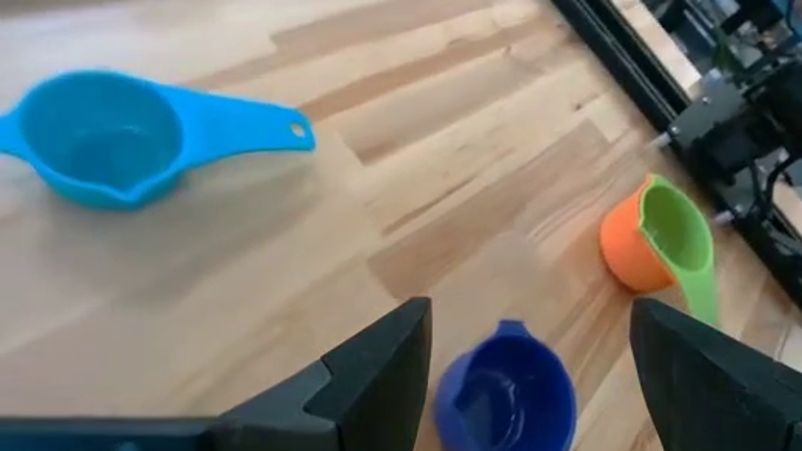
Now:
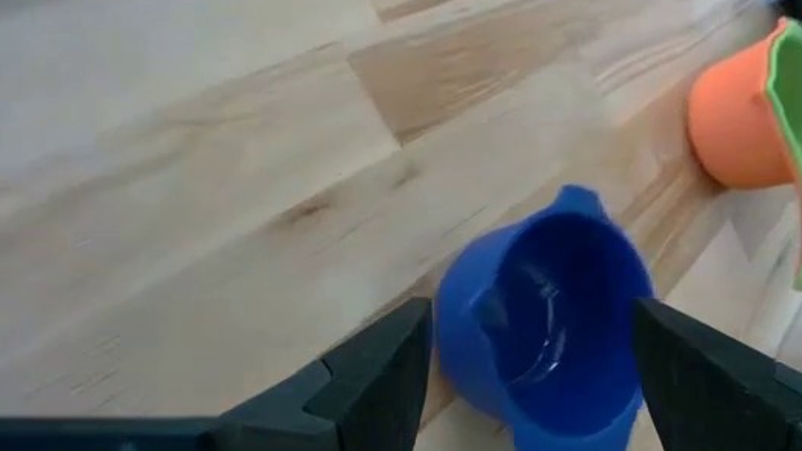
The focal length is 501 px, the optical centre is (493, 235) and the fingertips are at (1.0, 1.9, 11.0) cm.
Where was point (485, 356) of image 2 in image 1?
[465, 433]
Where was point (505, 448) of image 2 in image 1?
out of view
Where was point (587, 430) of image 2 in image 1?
out of view
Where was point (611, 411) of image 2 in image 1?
out of view
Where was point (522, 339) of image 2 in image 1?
[495, 422]
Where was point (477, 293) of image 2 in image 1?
[454, 392]
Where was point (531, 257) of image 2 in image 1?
[493, 367]
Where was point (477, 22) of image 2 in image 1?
[445, 219]
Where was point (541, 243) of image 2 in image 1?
[493, 357]
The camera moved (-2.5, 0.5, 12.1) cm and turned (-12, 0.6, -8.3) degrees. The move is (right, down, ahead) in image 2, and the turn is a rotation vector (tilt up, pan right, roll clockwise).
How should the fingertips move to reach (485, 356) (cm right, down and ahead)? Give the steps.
Same point in image 1: (465, 433)
Lens distortion: small
Without the rotation = (465, 433) rotated by (12, -0.6, 8.3) degrees = (442, 314)
Parallax in x = 442 - 485 = -43 px
Pixels from centre = 442 - 493 = -51 px
Depth = (focal length * move right - pixels from centre * move ahead) / parallax = (501 * (-2.5) - (-51) * 12.1) / (-43) = (-1252.5 - (-617.1)) / (-43) = -635.4 / (-43) = 14.8 cm
Right of the camera = (x - centre x) * depth / focal length = (485 - 493) * 14.8 / 501 = -0.2 cm
Down from the camera = (y - centre y) * depth / focal length = (356 - 235) * 14.8 / 501 = 3.6 cm
From the fingertips = (right, down, depth) - fingertips = (-0.2, 3.6, 14.8) - (1.0, 1.9, 11.0) = (-1.2, 1.7, 3.8) cm
Would closing now pinch that exact spot? no
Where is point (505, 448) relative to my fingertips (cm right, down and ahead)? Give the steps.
Same point in image 1: out of view, so can't triangulate
Estimated depth ~ 19.3 cm
Right of the camera = (x - centre x) * depth / focal length = (505 - 493) * 19.3 / 501 = 0.5 cm
Down from the camera = (y - centre y) * depth / focal length = (448 - 235) * 19.3 / 501 = 8.2 cm
From the fingertips = (right, down, depth) - fingertips = (0.5, 8.2, 19.3) - (1.0, 1.9, 11.0) = (-0.5, 6.3, 8.3) cm
Would closing now pinch that exact spot? no
